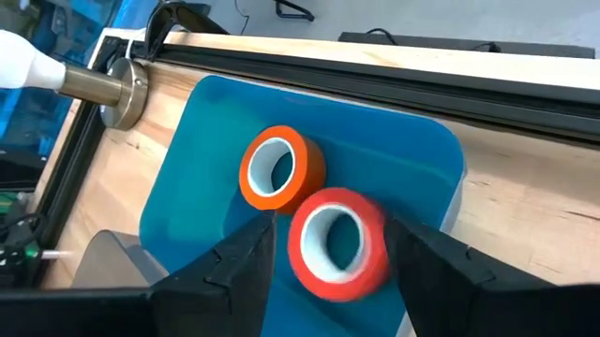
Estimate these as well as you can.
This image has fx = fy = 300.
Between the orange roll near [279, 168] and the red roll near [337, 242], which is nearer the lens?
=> The red roll.
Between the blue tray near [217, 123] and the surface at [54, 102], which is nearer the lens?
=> The blue tray near [217, 123].
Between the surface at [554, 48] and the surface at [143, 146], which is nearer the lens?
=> The surface at [143, 146].
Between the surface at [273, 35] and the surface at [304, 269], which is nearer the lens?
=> The surface at [304, 269].
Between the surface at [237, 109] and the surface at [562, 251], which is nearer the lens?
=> The surface at [562, 251].
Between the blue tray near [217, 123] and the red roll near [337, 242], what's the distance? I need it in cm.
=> 12.4cm.
